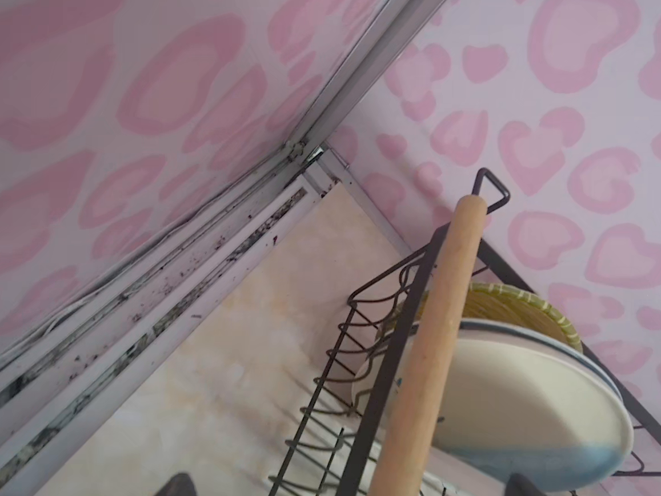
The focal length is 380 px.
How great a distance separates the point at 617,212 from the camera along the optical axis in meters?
0.34

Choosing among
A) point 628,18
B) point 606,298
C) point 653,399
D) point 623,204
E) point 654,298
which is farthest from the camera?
point 653,399

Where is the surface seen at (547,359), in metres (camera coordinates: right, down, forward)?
(0.137, 0.066, 0.233)

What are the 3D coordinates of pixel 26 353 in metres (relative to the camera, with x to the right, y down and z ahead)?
(-0.220, 0.072, 0.283)

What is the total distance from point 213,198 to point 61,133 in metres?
0.26

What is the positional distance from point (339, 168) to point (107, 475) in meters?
0.36

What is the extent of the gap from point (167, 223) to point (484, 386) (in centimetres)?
29.2

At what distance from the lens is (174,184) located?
288 millimetres

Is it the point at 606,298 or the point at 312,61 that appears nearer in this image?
the point at 312,61

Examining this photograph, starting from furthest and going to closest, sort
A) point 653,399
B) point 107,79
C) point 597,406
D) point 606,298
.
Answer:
1. point 653,399
2. point 606,298
3. point 597,406
4. point 107,79

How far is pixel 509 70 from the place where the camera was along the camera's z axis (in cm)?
33.3

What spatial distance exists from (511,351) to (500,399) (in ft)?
0.18

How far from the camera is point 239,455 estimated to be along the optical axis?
29.5cm

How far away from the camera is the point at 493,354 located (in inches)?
9.59

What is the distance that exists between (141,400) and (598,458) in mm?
342

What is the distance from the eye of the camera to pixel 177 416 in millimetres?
282

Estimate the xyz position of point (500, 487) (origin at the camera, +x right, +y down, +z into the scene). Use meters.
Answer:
(0.101, 0.133, 0.216)

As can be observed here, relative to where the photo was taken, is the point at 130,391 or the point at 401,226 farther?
the point at 401,226

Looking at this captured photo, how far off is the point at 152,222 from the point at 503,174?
32.6 cm

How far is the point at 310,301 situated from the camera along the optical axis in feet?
1.23

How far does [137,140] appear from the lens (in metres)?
0.20

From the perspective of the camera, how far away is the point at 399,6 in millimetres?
323

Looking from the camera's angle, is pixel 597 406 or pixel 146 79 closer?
pixel 146 79
